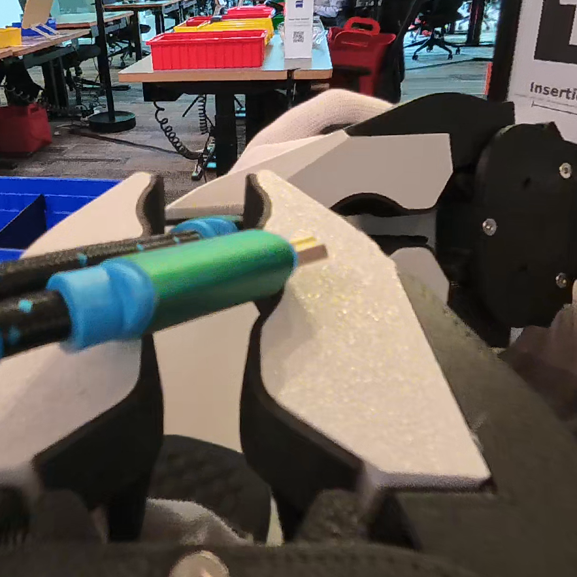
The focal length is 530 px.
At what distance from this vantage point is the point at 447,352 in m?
0.085

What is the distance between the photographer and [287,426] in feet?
0.235

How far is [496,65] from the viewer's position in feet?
2.101

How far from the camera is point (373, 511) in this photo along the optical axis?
0.225 ft

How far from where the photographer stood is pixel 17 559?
0.167ft

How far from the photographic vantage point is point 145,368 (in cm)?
7.5

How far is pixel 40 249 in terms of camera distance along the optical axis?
9.3 centimetres

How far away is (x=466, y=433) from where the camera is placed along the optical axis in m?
0.074

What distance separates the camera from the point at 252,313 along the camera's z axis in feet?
2.061

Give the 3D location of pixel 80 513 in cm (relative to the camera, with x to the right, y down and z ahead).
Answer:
(-2.3, 2.4, 5.8)
